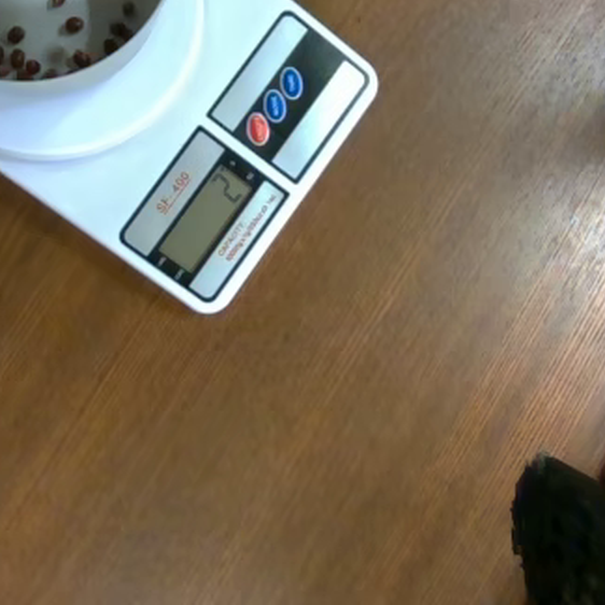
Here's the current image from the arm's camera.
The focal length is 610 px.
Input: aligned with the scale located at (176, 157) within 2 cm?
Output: No.
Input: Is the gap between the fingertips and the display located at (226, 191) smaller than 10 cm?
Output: No.
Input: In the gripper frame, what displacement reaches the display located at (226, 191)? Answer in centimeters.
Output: left 0.7 / down 2.4 / forward 21.4
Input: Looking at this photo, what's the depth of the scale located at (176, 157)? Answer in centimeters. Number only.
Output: 29.3
